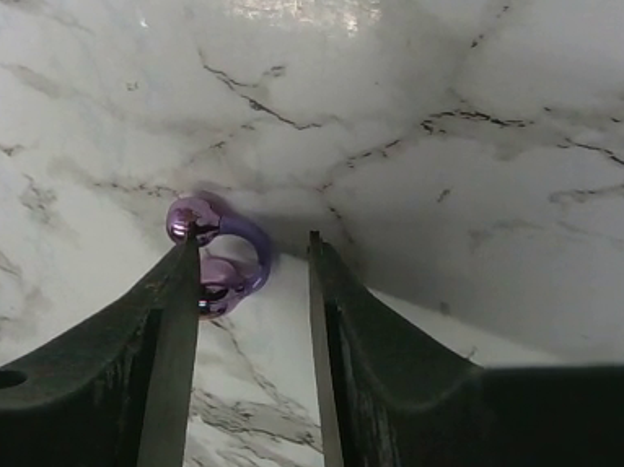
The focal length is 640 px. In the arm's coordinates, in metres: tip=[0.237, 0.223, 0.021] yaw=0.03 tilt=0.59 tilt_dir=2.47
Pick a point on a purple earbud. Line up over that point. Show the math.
Purple earbud: at (227, 279)
Going straight down, the gripper lands at: (270, 238)
Error right in the image ≈ -0.009 m
Error up in the image ≈ -0.011 m
Image right, in the arm's axes = (cos(yaw), sin(yaw)) = (cos(0.03), sin(0.03)) = (1.000, 0.030)
Image up, in the arm's axes = (-sin(yaw), cos(yaw)) = (-0.030, 1.000)
Move = error right · image right + error up · image up = -0.009 · (1.000, 0.030) + (-0.011) · (-0.030, 1.000) = (-0.009, -0.011) m
Goal = tip + move = (0.237, 0.223) + (-0.009, -0.011) = (0.228, 0.212) m
Distance to move = √((-0.009)² + (-0.011)²) = 0.014 m
Lined up before moving (within 0.02 m)? 0.014 < 0.02, so yes
